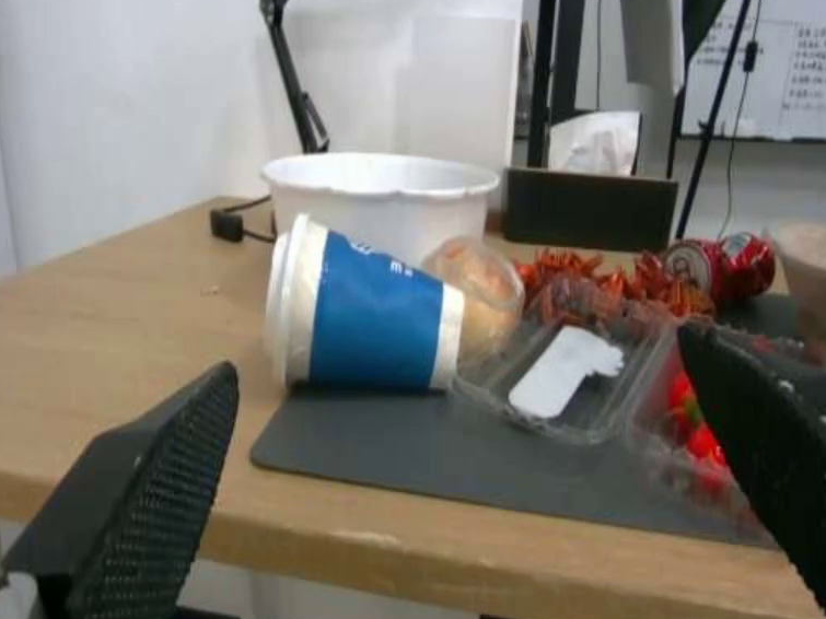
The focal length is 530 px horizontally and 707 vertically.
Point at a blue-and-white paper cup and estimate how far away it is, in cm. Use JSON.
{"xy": [353, 317], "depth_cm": 31.8}
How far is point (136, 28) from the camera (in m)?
0.836
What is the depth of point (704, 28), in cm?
120.4
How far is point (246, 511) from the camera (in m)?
0.244
